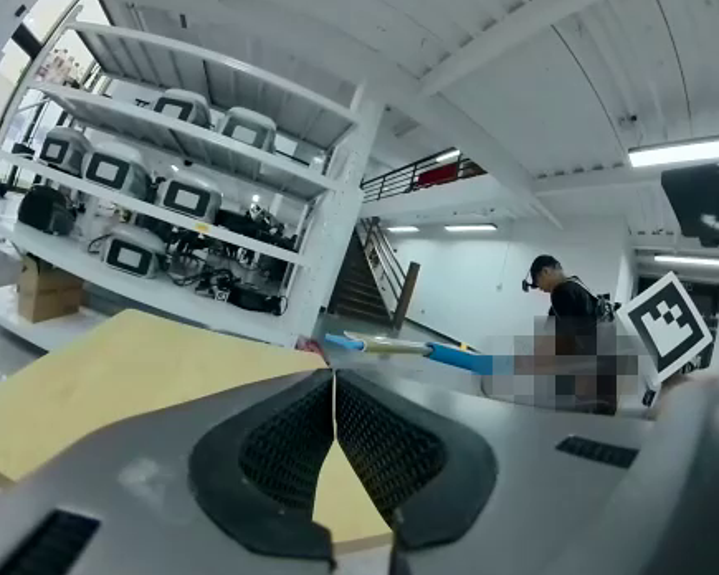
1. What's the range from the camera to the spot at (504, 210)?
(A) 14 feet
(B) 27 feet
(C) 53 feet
A
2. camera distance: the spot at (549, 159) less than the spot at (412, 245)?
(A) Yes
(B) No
A
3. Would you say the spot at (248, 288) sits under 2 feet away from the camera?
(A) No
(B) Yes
A
